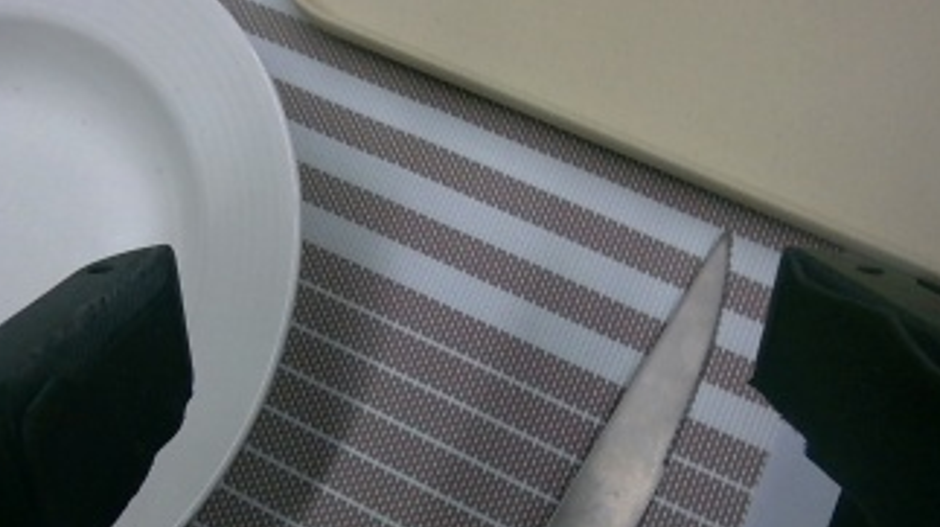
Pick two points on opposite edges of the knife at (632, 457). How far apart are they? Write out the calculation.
Real size ≈ 2.1 cm
Edges: (594, 435), (662, 475)
Size in the image = √((662 - 594)² + (475 - 435)²) = 79 px
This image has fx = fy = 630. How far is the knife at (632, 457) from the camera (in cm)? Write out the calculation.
Distance = focal length · real size / size in the image = 630 · 2.1 / 79 = 16.7 cm
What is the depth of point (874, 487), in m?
0.073
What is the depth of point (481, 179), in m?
0.197
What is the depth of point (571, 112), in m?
0.189
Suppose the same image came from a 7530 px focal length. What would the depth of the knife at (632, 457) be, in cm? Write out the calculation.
Distance = focal length · real size / size in the image = 7530 · 2.1 / 79 = 200.2 cm
